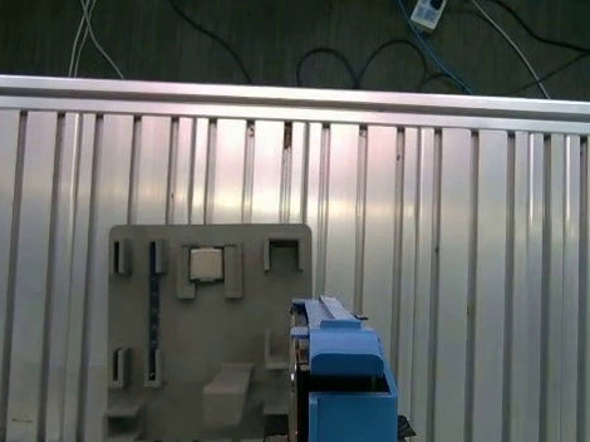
**Question:** Looking at this photo, what's the depth of the point at 369,123? Report lengths in meters.
**Answer:** approximately 0.54 m

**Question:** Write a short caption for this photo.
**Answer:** Blue gripper above a grey fixture plate

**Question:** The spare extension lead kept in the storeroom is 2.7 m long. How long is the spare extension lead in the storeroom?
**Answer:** 2.7 m

**Question:** Could you estimate how far the point at 445,426 is from the camera? Report lengths in meters.
**Answer:** approximately 0.50 m

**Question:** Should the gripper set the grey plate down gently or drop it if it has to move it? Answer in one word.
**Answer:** Gently

**Question:** Work out how far the point seen at 344,409 is from the camera's viewpoint. Report lengths in meters.
**Answer:** approximately 0.11 m

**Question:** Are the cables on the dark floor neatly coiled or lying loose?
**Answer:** They are lying loose across the floor.

